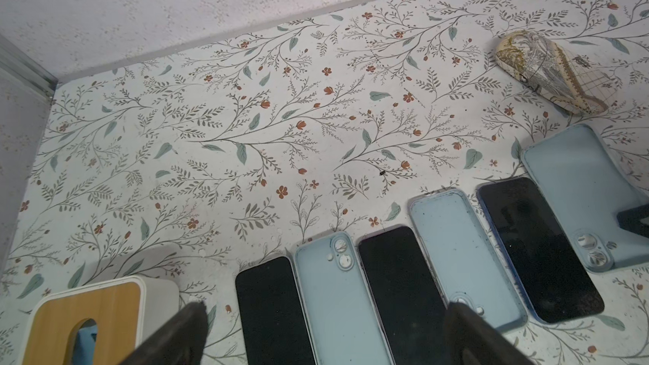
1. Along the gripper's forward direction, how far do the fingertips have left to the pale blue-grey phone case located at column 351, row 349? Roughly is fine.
roughly 10 centimetres
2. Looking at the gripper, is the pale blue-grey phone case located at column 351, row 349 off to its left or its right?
right
